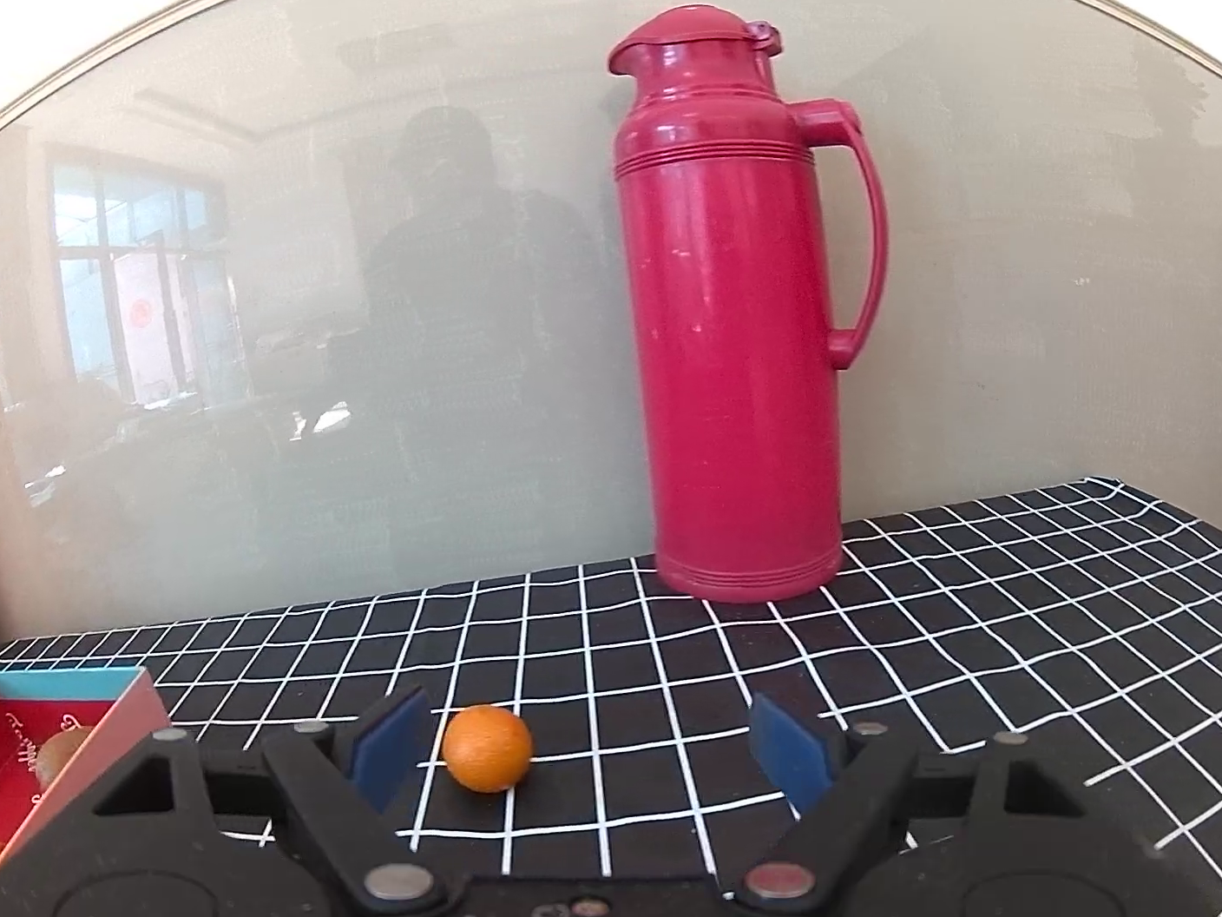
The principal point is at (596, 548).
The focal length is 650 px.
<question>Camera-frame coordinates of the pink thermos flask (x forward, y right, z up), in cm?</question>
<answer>(34.9, 8.3, 11.1)</answer>
